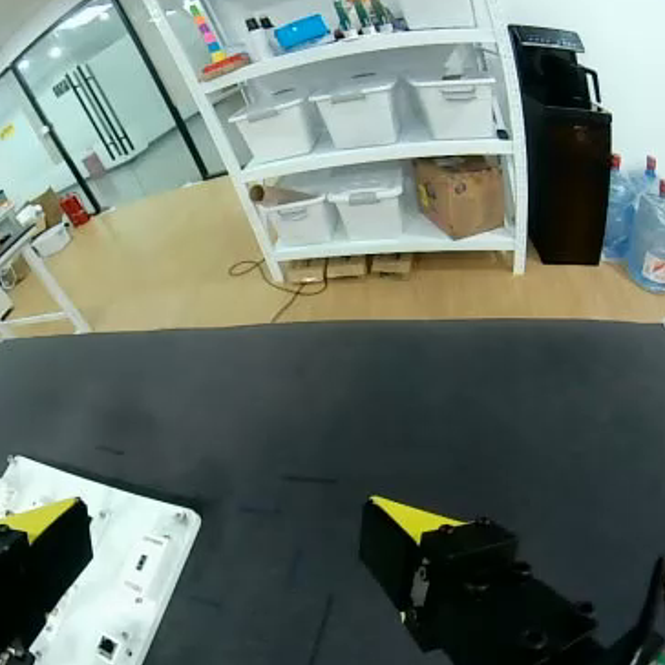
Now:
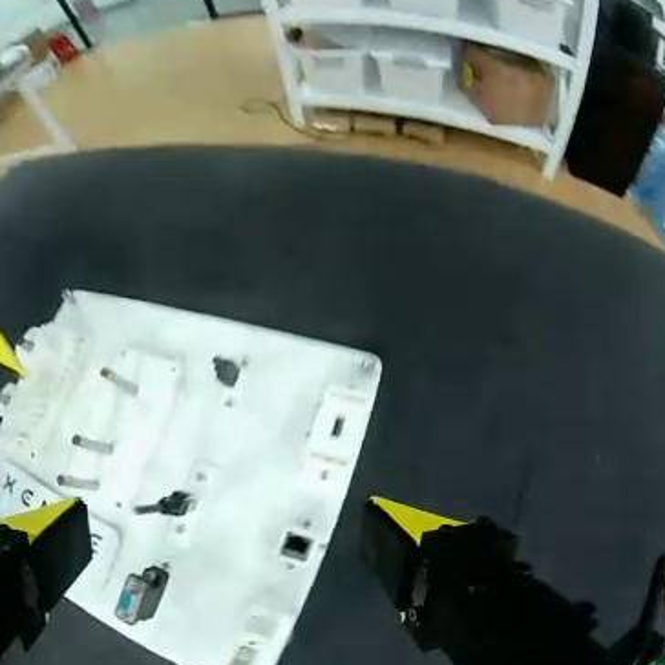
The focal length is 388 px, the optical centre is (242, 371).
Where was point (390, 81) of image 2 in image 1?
[351, 222]
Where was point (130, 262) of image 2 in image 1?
[54, 436]
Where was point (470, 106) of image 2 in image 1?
[431, 227]
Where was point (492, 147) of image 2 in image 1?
[460, 261]
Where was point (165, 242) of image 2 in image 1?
[76, 421]
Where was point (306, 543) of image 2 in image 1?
[112, 648]
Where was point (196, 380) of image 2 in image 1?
hidden
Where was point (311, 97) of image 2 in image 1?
[286, 253]
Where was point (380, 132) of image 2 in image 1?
[352, 275]
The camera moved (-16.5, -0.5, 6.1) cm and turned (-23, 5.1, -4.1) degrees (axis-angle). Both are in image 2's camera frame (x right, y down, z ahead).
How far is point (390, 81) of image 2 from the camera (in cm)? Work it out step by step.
In image 1: (351, 222)
Lens distortion: too large to triangulate
Estimated depth ≈ 104.2 cm
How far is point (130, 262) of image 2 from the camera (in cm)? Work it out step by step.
In image 1: (54, 436)
Lens distortion: too large to triangulate
Estimated depth ≈ 34.9 cm
